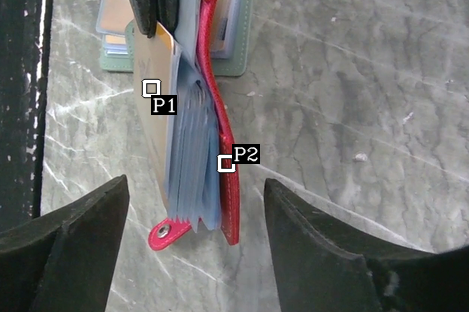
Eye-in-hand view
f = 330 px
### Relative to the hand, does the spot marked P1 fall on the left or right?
Left.

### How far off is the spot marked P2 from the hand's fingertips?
About 0.040m.

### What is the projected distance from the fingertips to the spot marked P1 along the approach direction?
Roughly 0.015m.

